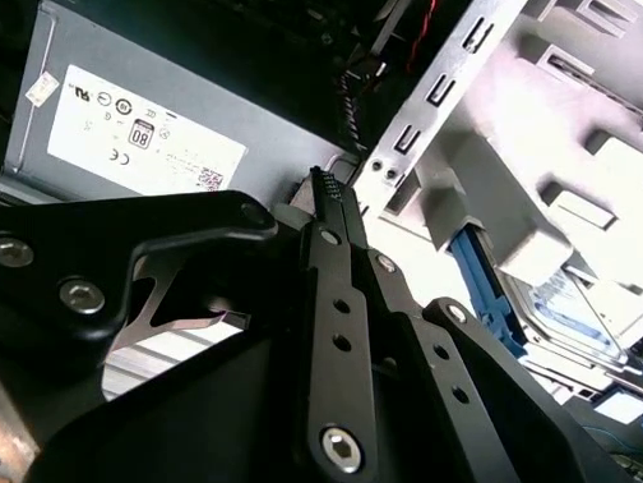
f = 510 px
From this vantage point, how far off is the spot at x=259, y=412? 2.9 inches
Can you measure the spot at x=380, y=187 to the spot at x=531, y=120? 8.2 inches
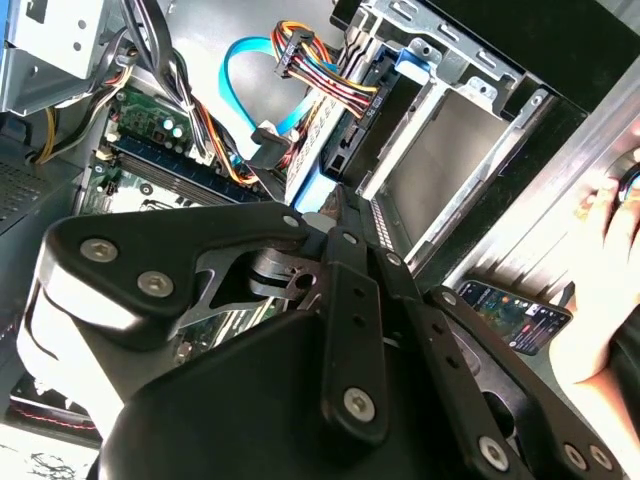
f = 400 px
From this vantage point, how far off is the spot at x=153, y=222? 3.4 inches
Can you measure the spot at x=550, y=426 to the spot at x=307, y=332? 2.2 inches
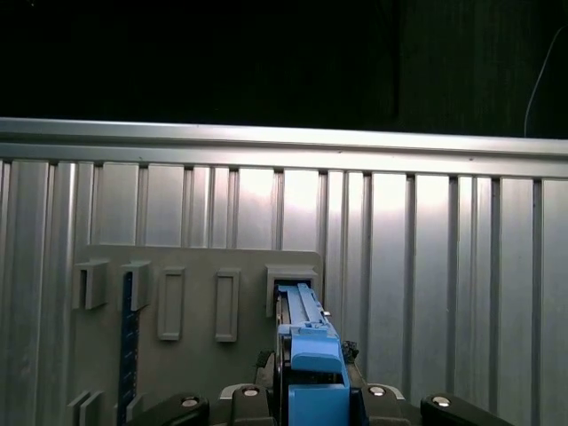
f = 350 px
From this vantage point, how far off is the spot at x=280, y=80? 44.0 inches
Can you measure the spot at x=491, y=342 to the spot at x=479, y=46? 46.0 inches
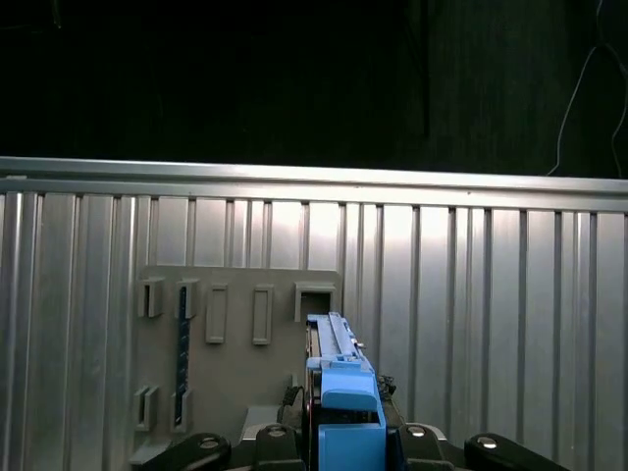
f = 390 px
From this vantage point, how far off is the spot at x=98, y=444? 15.6 inches
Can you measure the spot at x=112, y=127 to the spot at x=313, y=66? 26.0 inches
